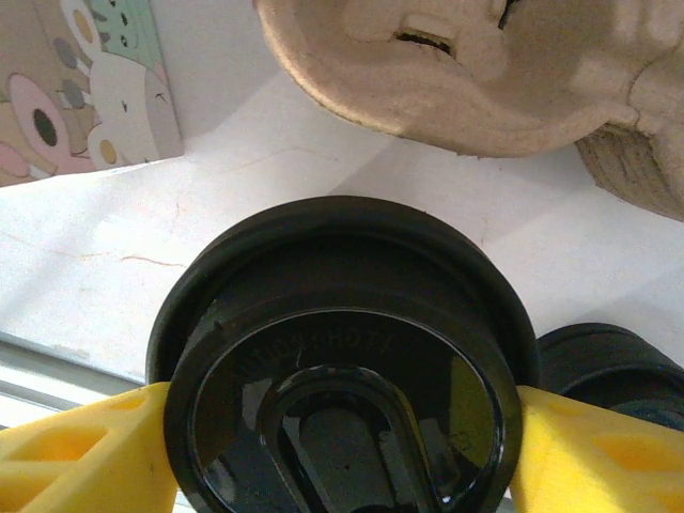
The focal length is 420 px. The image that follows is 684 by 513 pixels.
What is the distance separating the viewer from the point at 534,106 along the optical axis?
115mm

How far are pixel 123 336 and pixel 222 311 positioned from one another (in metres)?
0.173

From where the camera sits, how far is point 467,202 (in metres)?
0.197

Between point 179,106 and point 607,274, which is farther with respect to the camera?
point 607,274

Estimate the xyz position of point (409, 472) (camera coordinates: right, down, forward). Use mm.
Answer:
(14, 43, 83)

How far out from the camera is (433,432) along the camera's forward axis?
0.084 meters

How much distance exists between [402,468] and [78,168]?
10.9 cm

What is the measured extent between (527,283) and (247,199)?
0.470 feet

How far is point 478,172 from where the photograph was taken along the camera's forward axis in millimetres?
193

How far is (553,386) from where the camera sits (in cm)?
19.2

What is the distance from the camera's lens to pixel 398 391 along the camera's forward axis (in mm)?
81

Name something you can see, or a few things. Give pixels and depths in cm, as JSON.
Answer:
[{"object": "black lid", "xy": [342, 374], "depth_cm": 7.8}]

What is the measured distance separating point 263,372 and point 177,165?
0.143m

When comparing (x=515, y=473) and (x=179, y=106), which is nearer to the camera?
(x=515, y=473)

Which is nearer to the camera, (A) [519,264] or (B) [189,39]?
(B) [189,39]

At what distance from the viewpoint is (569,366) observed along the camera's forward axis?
193 mm

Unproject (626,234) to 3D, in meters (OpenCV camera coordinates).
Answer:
(0.139, -0.011, 0.201)

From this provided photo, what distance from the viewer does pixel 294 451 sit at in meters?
0.084
